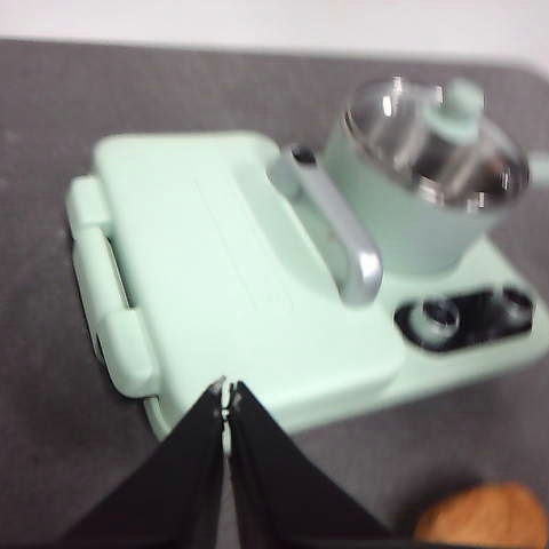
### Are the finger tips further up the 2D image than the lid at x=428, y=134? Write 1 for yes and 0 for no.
0.

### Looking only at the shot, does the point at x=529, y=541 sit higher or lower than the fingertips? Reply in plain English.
The point at x=529, y=541 is lower in the shot.

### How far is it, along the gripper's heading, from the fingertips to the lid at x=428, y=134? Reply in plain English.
The gripper's remaining advance to be level with the lid at x=428, y=134 is 31.6 cm.

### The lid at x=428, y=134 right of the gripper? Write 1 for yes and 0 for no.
1

